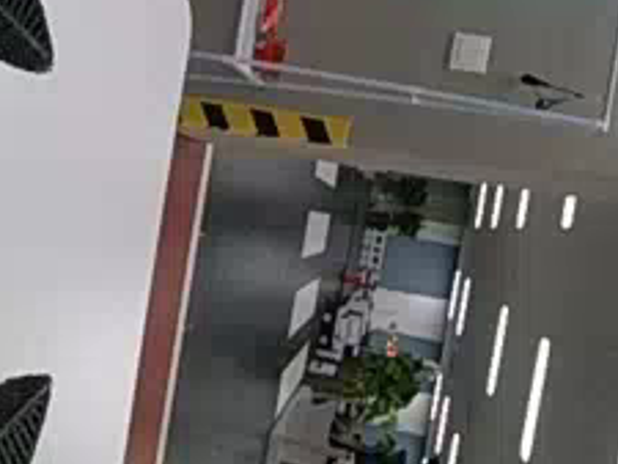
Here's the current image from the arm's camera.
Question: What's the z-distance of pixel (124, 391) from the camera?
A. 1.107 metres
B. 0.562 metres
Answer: B.

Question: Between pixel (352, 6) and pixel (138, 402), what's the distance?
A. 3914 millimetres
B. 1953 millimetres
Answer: B.

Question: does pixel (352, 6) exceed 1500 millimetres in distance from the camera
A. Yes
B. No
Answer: A.

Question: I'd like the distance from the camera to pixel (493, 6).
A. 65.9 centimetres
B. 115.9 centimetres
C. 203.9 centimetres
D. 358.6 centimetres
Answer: C.

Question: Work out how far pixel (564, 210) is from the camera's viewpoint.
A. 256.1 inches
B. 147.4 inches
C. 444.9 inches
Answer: A.

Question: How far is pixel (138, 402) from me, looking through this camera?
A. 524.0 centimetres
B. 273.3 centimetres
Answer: B.

